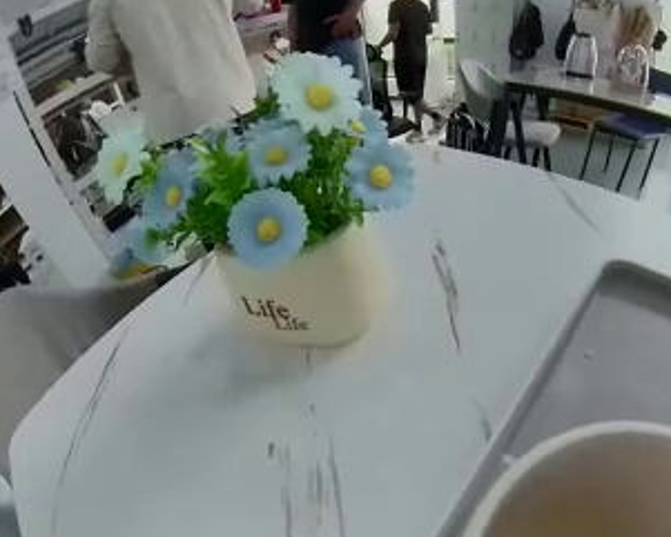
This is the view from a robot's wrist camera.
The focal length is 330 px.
measured depth of the point at (393, 161) (inches) = 7.0
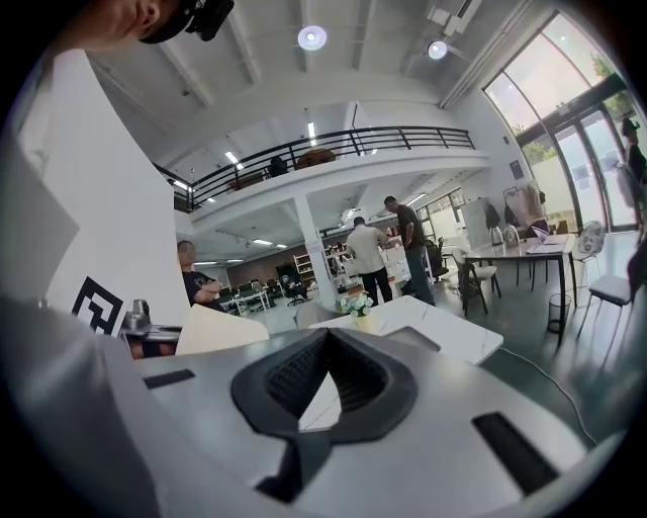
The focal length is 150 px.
measured depth of the point at (306, 164) (inches) = 118.7
